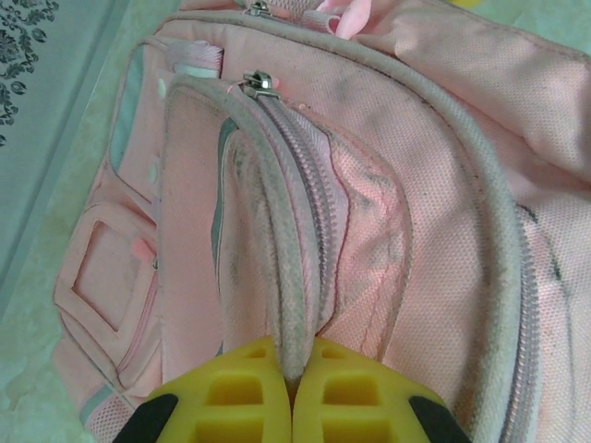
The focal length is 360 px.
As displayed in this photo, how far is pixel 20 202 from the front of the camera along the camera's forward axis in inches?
16.44

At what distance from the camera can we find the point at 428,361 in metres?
0.088

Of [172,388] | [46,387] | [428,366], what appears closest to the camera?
[172,388]

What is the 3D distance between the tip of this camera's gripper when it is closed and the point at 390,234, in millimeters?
41

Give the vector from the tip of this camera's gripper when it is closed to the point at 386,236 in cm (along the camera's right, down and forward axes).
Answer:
(2.4, -3.1, 0.1)

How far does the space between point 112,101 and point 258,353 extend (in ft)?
1.321

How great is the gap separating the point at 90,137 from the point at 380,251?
0.408 metres

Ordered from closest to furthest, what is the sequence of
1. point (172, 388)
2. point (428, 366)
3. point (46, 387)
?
point (172, 388) < point (428, 366) < point (46, 387)

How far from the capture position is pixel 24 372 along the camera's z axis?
39.9 cm

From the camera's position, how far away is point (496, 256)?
3.34 inches

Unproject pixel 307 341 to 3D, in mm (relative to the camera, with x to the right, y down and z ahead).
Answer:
(4, 24, 75)

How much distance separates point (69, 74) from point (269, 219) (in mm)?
453

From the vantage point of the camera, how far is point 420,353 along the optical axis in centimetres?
9.0

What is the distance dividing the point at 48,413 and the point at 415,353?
0.448 metres

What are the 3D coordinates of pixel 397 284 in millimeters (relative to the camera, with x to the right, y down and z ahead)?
(28, 15, 93)

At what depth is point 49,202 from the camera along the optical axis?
0.410 metres

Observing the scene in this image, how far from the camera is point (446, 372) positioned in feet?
0.282

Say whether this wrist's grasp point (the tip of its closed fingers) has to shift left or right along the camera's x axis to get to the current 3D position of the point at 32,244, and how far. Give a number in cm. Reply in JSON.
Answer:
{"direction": "left", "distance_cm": 29.5}

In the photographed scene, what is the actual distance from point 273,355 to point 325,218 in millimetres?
33

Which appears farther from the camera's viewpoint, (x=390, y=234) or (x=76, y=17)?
(x=76, y=17)

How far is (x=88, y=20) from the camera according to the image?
1.355 ft

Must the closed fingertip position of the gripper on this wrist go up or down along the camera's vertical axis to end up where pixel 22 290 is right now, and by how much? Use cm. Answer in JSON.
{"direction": "down", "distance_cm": 4.1}

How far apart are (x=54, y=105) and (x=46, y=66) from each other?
0.042 m

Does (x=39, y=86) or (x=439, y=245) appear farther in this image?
(x=39, y=86)

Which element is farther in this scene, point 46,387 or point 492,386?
point 46,387

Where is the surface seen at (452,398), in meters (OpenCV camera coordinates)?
(0.038, 0.041, 0.085)

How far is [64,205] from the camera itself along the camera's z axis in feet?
1.323
